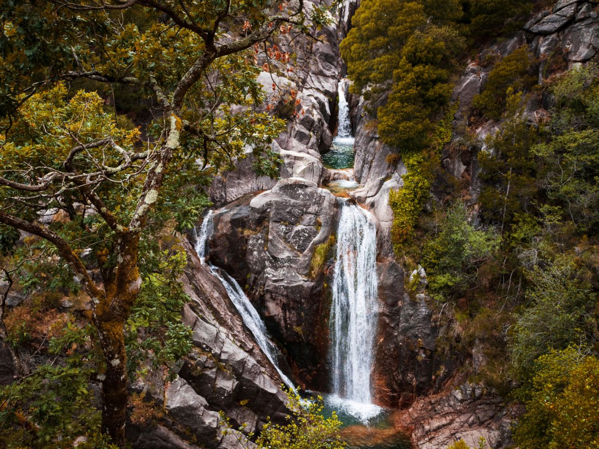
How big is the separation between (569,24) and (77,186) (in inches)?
832

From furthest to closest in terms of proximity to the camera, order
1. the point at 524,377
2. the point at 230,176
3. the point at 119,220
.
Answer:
the point at 230,176 > the point at 524,377 > the point at 119,220

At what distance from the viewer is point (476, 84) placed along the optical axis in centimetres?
1776

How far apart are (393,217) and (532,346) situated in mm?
8431

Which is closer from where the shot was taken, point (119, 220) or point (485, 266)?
point (119, 220)

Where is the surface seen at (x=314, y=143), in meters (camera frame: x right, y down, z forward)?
(1.14, -6.07, 24.59)

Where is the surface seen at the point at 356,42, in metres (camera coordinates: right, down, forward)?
(3.57, -11.35, 20.52)

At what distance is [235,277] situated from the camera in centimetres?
1764

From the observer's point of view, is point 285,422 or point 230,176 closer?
point 285,422

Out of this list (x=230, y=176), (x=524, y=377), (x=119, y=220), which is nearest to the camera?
(x=119, y=220)

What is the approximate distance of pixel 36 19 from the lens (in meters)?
3.88

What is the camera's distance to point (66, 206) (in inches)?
258

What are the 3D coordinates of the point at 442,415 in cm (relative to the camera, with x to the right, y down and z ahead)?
(609, 813, 1401)

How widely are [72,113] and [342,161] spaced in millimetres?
19557

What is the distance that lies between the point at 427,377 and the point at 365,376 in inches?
114

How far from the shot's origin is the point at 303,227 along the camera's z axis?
1749 cm

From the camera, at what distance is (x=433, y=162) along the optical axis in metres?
17.4

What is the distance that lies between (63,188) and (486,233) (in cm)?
1598

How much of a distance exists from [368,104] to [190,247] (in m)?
14.7

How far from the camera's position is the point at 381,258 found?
17229 millimetres

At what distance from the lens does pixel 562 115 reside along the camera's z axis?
13.8 metres

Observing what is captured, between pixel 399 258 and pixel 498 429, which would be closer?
pixel 498 429

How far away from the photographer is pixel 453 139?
17.7m
